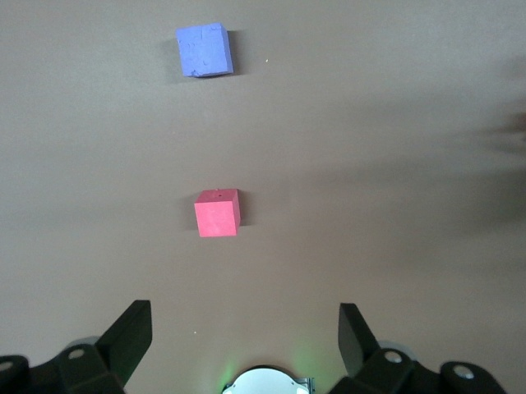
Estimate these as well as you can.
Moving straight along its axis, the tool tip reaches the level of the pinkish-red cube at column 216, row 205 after 33.2 cm.
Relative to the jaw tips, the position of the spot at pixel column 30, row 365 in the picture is lower.
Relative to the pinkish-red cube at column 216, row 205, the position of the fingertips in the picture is lower.
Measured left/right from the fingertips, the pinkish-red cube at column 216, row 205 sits 6.6 cm to the left.
